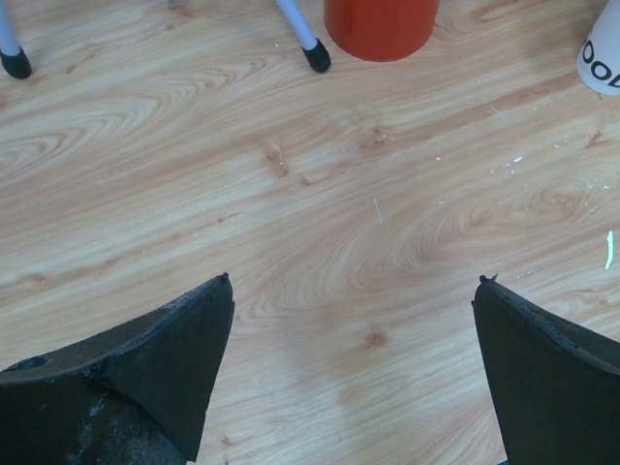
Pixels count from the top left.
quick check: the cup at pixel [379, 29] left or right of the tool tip Right, judging by the image.
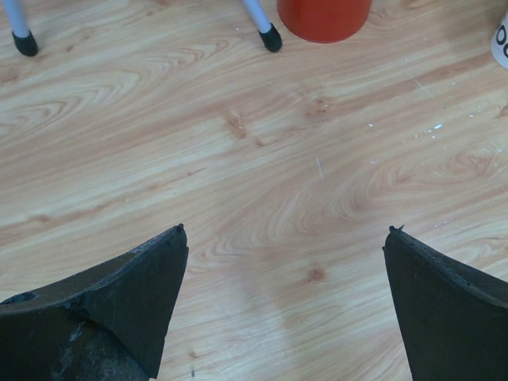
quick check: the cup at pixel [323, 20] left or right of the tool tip Right, judging by the image.
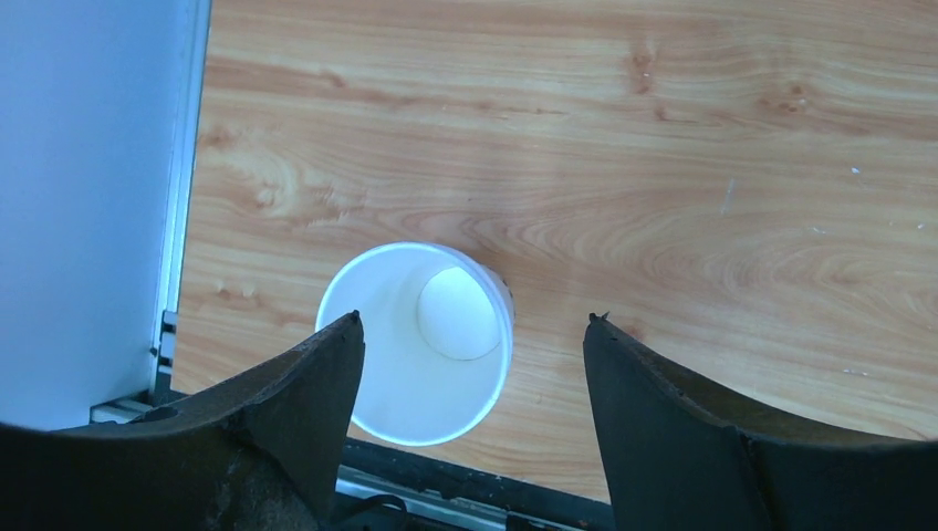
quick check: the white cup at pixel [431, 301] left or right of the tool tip Left, judging by the image.
